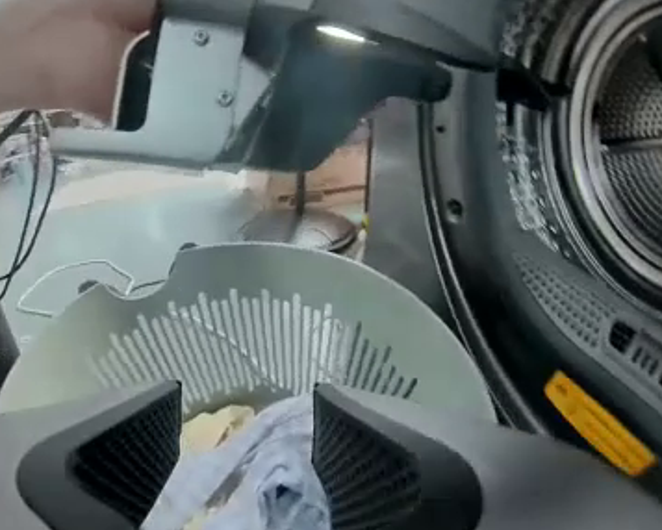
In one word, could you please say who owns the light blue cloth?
Unknown
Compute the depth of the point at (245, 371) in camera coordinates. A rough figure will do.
370 mm
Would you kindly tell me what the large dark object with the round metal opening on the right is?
It looks like a front-loading washer or dryer.
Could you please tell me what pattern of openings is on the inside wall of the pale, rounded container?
A row of narrow slots
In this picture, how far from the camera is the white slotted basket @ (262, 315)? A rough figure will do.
337 mm
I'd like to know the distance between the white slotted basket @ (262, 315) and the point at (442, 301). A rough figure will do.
202 mm
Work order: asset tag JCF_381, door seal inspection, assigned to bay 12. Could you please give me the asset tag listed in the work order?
JCF_381
